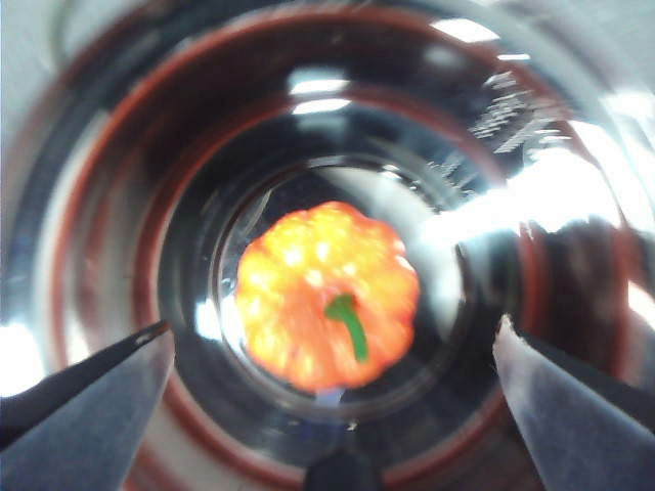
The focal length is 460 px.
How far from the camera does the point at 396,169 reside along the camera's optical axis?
0.799 feet

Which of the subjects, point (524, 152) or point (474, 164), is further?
point (474, 164)

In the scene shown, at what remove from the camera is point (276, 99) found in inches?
8.57

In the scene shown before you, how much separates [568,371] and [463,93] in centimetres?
14.5

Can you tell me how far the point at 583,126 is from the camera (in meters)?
0.172

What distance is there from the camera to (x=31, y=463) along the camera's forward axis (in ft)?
0.174

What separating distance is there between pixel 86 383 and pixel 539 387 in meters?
0.086

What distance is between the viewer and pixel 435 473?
0.062 meters

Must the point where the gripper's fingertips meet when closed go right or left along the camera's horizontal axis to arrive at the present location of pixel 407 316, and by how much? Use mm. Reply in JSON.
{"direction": "right", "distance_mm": 29}

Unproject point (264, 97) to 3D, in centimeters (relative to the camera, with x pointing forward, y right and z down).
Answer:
(21.5, -3.3, -6.8)

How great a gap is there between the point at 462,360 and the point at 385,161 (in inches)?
4.20

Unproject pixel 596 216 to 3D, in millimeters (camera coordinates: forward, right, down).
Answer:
(180, 101, -11)

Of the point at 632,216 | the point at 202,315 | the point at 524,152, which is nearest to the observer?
the point at 632,216

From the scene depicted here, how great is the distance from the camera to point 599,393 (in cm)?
7.8

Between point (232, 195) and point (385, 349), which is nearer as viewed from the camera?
point (385, 349)

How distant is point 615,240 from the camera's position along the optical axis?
17.4 cm

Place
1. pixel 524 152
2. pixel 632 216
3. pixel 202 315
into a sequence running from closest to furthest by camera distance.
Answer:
pixel 632 216 < pixel 524 152 < pixel 202 315

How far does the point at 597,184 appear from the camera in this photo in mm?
175

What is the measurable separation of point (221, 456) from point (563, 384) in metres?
0.064

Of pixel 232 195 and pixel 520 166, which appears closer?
pixel 520 166

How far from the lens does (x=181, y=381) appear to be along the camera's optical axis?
204 mm

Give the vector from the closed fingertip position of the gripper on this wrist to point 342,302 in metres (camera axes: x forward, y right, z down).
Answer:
(0.042, 0.003, -0.004)

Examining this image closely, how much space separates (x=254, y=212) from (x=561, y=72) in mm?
149

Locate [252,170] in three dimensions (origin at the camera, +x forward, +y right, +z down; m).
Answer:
(0.232, -0.042, -0.037)

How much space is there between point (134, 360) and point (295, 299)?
0.088 meters

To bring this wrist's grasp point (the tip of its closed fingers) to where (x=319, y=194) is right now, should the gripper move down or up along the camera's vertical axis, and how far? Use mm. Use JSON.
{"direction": "up", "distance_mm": 52}

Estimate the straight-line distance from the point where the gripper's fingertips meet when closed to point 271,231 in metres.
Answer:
0.065
